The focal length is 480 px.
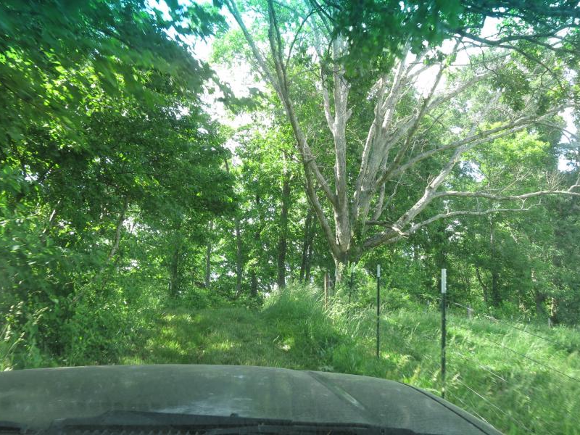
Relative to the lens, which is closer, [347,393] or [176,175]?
[347,393]

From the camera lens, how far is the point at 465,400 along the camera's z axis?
552cm

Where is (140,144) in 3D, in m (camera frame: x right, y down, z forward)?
(-2.82, -1.37, 9.16)

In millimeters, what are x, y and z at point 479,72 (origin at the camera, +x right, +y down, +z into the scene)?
(6419, -4920, 16333)

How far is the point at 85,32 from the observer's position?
361cm

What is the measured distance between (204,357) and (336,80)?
31.9ft

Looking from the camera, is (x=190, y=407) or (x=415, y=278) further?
(x=415, y=278)

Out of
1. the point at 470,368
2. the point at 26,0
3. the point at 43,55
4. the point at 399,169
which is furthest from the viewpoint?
the point at 399,169

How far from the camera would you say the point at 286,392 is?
2334mm

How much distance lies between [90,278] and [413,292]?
2169cm

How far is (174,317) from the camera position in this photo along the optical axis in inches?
541

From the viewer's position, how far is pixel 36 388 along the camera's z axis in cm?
216

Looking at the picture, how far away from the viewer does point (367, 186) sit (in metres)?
16.9

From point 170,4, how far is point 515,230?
33.1 meters

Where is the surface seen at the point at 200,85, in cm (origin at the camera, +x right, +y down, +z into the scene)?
(-85, -125, 461)

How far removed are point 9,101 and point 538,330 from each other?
12.5 m

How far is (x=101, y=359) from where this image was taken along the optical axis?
741cm

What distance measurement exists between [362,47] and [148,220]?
7.48 m

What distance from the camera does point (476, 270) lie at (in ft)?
114

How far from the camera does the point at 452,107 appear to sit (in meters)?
23.6

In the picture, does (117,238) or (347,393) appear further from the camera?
(117,238)

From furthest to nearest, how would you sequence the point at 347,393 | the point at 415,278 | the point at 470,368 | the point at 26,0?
the point at 415,278 → the point at 470,368 → the point at 26,0 → the point at 347,393

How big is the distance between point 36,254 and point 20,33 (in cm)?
251
